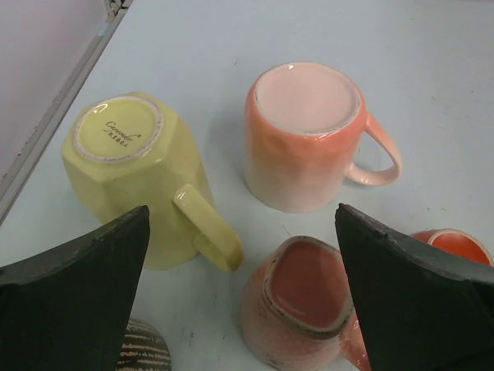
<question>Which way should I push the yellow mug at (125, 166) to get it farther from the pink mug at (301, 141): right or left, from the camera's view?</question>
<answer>Left</answer>
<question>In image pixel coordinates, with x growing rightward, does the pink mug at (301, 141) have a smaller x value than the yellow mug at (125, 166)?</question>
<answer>No</answer>
